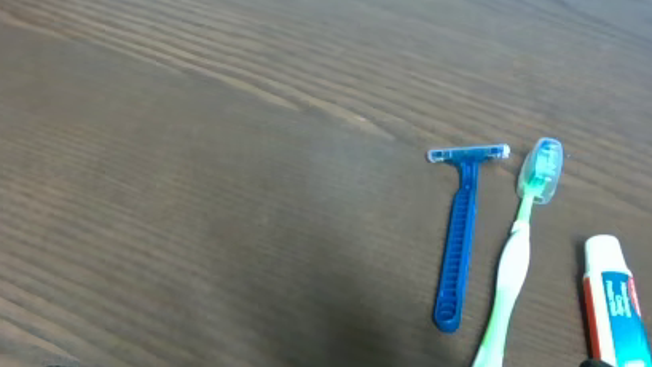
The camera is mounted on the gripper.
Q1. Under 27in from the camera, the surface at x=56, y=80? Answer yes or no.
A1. yes

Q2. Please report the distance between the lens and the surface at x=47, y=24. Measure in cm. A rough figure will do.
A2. 34cm or so.

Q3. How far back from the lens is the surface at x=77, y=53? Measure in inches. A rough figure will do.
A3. It's 13in away.

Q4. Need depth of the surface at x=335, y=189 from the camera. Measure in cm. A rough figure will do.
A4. 28cm.

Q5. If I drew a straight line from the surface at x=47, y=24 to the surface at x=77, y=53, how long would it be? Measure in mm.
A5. Approximately 38mm.

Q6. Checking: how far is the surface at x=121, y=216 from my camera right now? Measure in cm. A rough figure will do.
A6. About 25cm.

